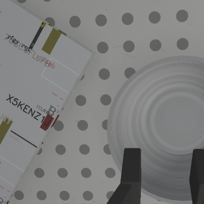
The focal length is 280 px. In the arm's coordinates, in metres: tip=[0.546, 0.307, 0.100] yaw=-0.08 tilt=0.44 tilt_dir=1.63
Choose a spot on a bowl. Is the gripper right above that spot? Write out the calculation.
Bowl: at (184, 122)
Spot straight below the gripper: (166, 129)
Gap right in the picture ≈ 0.015 m
Gap up in the picture ≈ 0.005 m
Picture right, in the arm's axes = (cos(yaw), sin(yaw)) = (cos(-0.08), sin(-0.08)) = (0.997, -0.080)
Picture up, in the arm's axes = (-sin(yaw), cos(yaw)) = (0.080, 0.997)
Move = gap right * picture right + gap up * picture up = 0.015 * (0.997, -0.080) + 0.005 * (0.080, 0.997) = (0.015, 0.004) m
New position = tip + move = (0.546, 0.307) + (0.015, 0.004) = (0.561, 0.311) m
Length of the move = sqrt(0.015^2 + 0.004^2) = 0.016 m
Lined up (within 0.02 m)? 0.016 < 0.02, so yes
